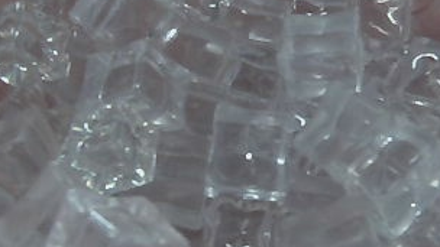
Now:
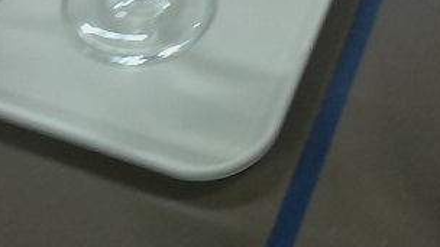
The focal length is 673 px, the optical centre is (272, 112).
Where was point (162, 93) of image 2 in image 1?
out of view
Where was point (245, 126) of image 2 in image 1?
out of view
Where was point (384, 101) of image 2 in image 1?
out of view
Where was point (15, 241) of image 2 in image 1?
out of view
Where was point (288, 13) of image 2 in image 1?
out of view
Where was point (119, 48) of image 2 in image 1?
out of view
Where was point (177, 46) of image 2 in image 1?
out of view
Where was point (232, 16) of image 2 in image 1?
out of view
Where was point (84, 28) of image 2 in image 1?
out of view
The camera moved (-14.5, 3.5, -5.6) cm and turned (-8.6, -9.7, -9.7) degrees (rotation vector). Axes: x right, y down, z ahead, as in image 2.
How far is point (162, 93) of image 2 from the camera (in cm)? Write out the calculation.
In image 1: out of view, so can't triangulate
Depth ≈ 28.6 cm
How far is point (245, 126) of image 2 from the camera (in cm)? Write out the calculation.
In image 1: out of view, so can't triangulate
Depth ≈ 27.6 cm
